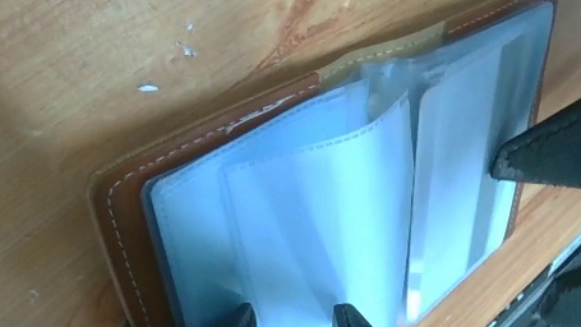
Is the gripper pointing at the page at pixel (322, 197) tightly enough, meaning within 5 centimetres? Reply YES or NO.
YES
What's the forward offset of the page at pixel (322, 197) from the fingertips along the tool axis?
~1.2 centimetres
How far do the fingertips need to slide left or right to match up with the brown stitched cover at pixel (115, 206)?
3.3 centimetres to the left
